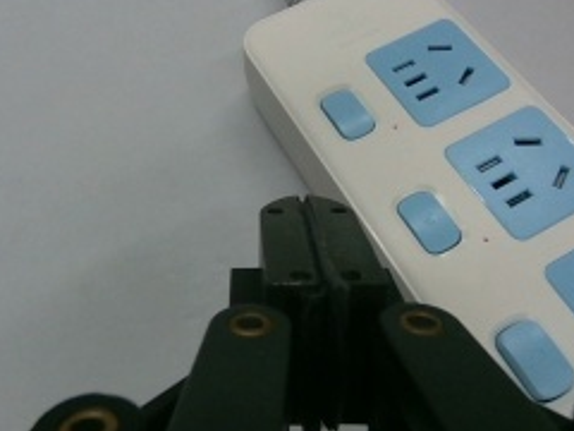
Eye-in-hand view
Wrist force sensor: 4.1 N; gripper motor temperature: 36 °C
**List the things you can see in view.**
A black gripper, a white and blue power strip, and a pale grey surface are in view.

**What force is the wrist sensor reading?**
The wrist force sensor reads 4.1 N.

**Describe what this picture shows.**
A closed black gripper is in front of a white power strip with blue sockets and switches, which lies on a pale grey surface.

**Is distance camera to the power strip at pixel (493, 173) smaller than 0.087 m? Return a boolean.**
False

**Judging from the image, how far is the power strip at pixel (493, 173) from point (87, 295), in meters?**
0.13 m.

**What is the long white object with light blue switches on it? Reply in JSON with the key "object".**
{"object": "power strip"}

